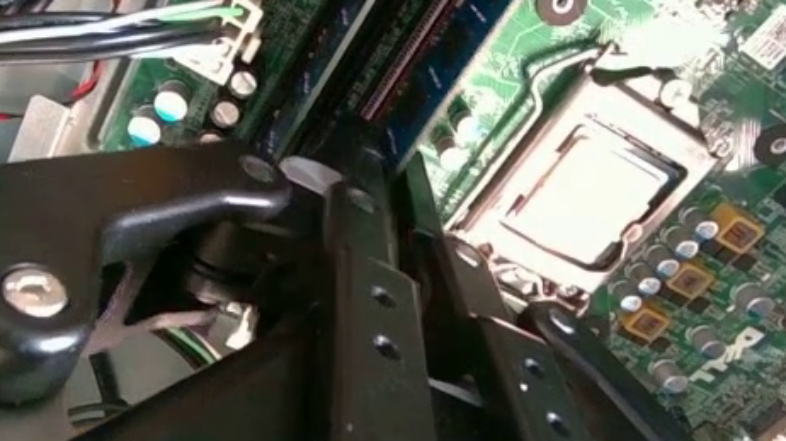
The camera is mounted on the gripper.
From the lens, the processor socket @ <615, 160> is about 17 cm away.
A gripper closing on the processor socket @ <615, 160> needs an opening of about 6 cm.
